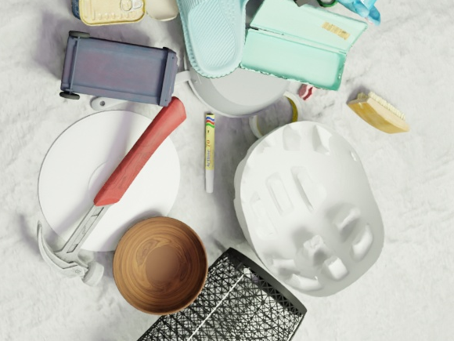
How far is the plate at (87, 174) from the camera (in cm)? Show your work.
Opposite edges: (38, 180), (180, 180)
Physical span across the view ≈ 22.2 cm
Span in the image = 180 - 38 = 142 px
Focal length ≈ 720 px
Distance = focal length · physical span / span in the image = 720 · 22.2 / 142 = 112.6 cm
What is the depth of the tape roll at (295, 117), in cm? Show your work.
Opposite edges: (253, 135), (301, 99)
Physical span across the view ≈ 10.1 cm
Span in the image = √((301 - 253)² + (135 - 99)²) = 60 px
Distance = focal length · physical span / span in the image = 720 · 10.1 / 60 = 121.2 cm
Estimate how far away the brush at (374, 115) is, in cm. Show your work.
Opposite edges: (355, 96), (407, 131)
Physical span across the view ≈ 11.2 cm
Span in the image = √((407 - 355)² + (131 - 96)²) = 63 px
Distance = focal length · physical span / span in the image = 720 · 11.2 / 63 = 128.0 cm
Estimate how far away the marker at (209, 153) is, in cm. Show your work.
Opposite edges: (209, 113), (209, 193)
Physical span across the view ≈ 13.2 cm
Span in the image = 193 - 113 = 80 px
Distance = focal length · physical span / span in the image = 720 · 13.2 / 80 = 118.8 cm
